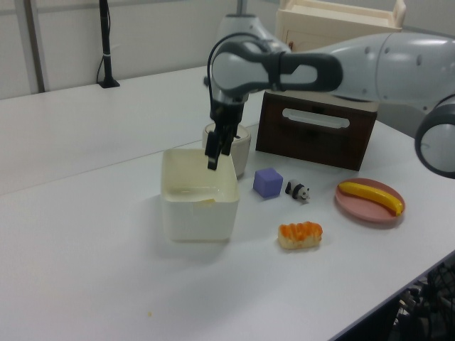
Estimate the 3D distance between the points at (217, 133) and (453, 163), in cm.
50.2
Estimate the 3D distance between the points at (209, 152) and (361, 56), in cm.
41.8
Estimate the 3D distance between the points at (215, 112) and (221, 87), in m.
0.161
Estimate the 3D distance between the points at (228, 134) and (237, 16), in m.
0.260
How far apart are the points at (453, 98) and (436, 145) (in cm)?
9.2
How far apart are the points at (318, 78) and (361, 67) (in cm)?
6.6
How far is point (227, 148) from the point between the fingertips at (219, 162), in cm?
4.9
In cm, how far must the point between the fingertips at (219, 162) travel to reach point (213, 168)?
5.7
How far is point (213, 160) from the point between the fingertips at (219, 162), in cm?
6.5
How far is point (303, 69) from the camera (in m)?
0.702
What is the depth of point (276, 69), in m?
0.729
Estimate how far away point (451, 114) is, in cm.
57.1
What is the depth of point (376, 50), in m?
0.660
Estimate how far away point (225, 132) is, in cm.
98.7
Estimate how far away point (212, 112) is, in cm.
97.1
